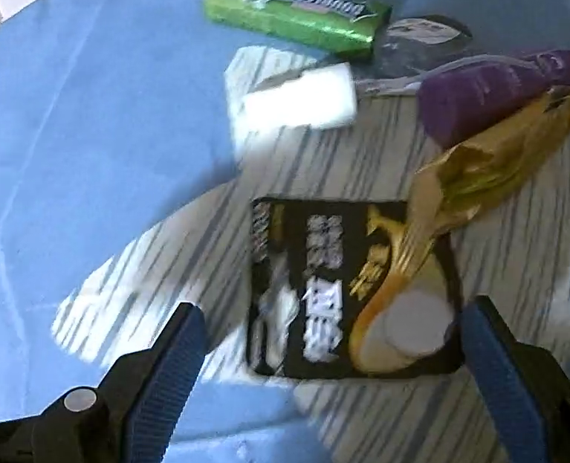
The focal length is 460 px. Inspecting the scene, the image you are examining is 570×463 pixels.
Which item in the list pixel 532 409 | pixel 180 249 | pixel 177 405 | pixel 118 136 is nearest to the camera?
pixel 532 409

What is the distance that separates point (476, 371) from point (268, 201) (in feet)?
0.263

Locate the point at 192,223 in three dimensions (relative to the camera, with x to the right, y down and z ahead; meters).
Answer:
(-0.029, -0.002, 0.143)

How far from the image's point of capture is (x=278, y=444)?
0.109 metres

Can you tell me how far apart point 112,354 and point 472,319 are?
3.86 inches

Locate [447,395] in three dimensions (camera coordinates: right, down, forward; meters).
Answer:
(0.043, 0.045, 0.113)

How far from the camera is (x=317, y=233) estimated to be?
0.454 feet

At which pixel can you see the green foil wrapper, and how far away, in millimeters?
[296,14], 171 millimeters

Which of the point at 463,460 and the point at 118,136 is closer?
the point at 463,460

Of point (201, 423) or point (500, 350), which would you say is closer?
point (500, 350)

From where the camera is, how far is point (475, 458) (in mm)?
103

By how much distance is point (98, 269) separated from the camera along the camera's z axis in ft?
0.444

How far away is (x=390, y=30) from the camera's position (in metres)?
0.164

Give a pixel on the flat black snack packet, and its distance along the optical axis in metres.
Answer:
[345, 284], 0.130 metres

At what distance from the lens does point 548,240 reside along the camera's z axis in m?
0.134

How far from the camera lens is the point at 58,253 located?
0.138 meters

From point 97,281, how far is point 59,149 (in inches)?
2.34

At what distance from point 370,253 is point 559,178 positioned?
80 mm

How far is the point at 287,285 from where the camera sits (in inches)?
5.14
